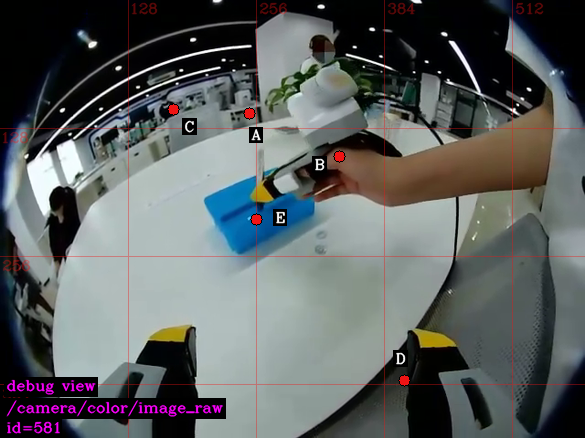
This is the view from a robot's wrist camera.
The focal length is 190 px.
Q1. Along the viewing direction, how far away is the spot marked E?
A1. 10.4 inches

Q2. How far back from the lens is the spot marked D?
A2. 5.8 inches

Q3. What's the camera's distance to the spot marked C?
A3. 131.4 inches

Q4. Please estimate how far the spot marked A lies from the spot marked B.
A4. 160.8 inches

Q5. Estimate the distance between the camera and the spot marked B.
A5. 7.2 inches

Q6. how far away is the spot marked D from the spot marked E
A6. 11.1 inches

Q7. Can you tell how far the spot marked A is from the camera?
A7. 128.1 inches

